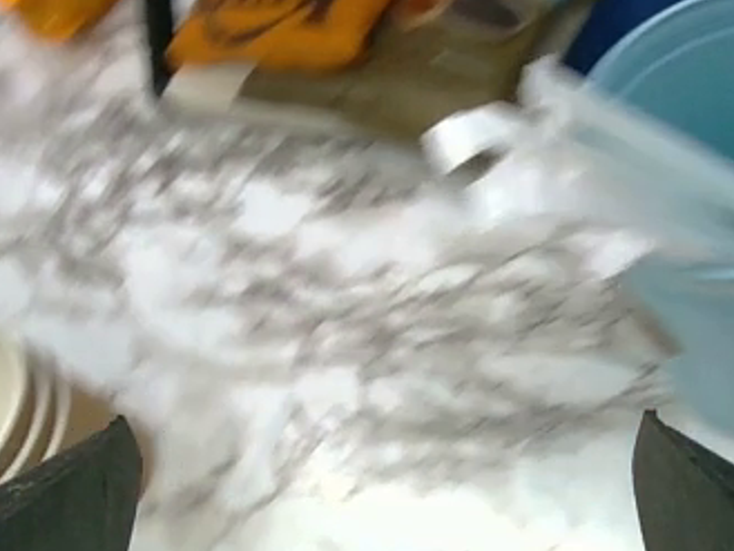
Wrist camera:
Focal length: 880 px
Tell me if the spot at (41,320) is beyond 1000 mm from the camera.
1. No 2. Yes
Answer: 1. No
Would you say the spot at (346,277) sits under 300 mm away from the camera?
1. No 2. Yes
Answer: 1. No
What distance separates the spot at (161,288) from the camera?
1. 912 mm 2. 552 mm
Answer: 2. 552 mm
How far is the spot at (150,476) from where the picture was taken?
1. 491 mm 2. 229 mm
Answer: 1. 491 mm
